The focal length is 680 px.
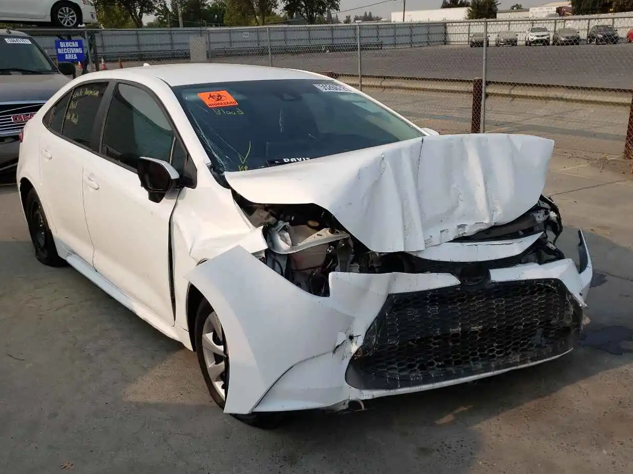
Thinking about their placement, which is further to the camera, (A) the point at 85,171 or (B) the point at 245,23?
(B) the point at 245,23

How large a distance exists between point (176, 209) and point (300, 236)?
0.79 meters

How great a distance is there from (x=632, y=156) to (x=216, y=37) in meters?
12.9

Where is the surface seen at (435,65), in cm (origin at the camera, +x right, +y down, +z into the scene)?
(433, -622, 2466)

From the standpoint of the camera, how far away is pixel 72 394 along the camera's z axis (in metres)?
3.72

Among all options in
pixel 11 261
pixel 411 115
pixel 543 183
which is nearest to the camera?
pixel 543 183

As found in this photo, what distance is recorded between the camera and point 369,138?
4.23 m

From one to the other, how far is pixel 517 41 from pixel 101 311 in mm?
26877

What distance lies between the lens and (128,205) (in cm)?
396

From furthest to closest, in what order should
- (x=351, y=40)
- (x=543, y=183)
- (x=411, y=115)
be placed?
(x=351, y=40)
(x=411, y=115)
(x=543, y=183)

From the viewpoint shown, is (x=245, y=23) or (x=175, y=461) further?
(x=245, y=23)

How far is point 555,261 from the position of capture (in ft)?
11.3

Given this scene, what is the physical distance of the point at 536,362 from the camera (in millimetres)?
3401

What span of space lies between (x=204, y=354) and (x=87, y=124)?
2168 millimetres

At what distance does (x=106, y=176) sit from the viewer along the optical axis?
4241 mm

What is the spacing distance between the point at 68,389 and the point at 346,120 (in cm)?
233

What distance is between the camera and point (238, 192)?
3285 mm

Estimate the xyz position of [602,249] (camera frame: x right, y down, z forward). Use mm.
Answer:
(2428, 110, 5702)

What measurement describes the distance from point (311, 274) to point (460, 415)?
109 cm

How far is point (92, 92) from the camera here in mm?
4865

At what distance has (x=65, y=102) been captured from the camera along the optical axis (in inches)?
205

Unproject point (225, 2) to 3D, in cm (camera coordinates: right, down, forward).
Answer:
(-978, -2521, 7345)

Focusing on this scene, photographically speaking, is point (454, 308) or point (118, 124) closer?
point (454, 308)
